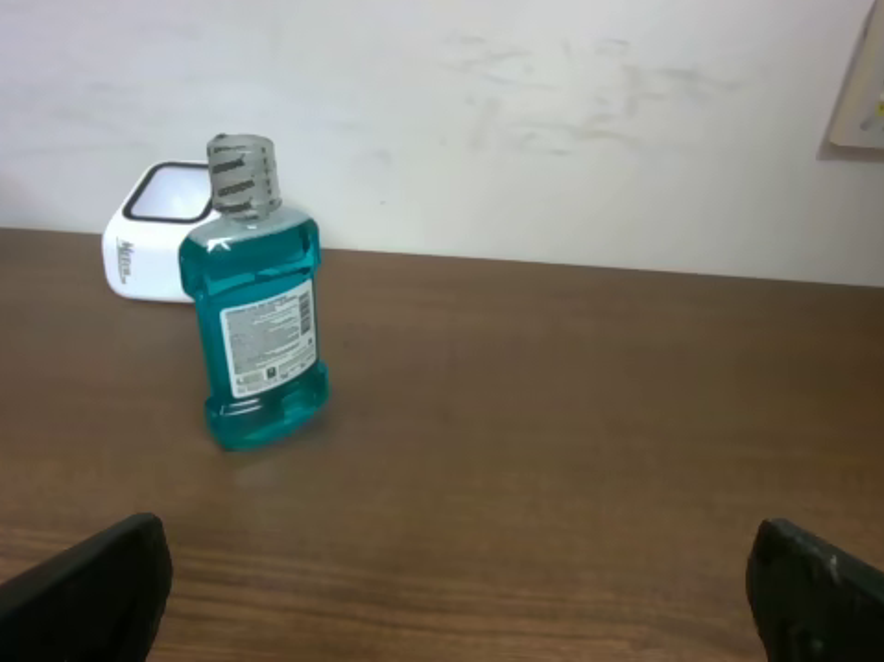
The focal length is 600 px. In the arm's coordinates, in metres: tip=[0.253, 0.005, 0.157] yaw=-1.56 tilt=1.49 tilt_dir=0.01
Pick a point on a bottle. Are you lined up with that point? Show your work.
Bottle: pixel (250, 255)
Going straight down, the gripper lands: below the image
Error right in the image ~ -0.105 m
Error up in the image ~ 0.217 m
Image right, in the arm's axes = (cos(yaw), sin(yaw)) = (cos(-1.56), sin(-1.56)) = (0.011, -1.000)
Image up, in the arm's axes = (-sin(yaw), cos(yaw)) = (1.000, 0.011)
Move = error right * image right + error up * image up = -0.105 * (0.011, -1.000) + 0.217 * (1.000, 0.011) = (0.216, 0.107) m
Target = tip + move = (0.253, 0.005) + (0.216, 0.107) = (0.469, 0.112) m
Length of the move = sqrt(0.216**2 + 0.107**2) = 0.241 m
Lined up (within 0.02 m)? 0.241 >= 0.02, so no
